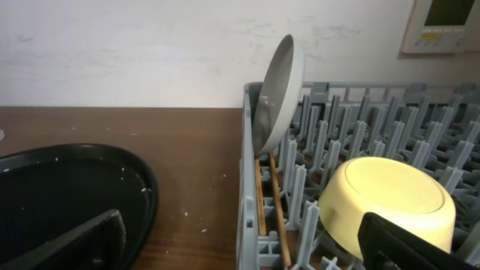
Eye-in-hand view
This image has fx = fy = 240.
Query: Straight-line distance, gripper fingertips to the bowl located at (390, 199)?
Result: 171 millimetres
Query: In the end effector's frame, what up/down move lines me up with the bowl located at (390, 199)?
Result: 64 millimetres down
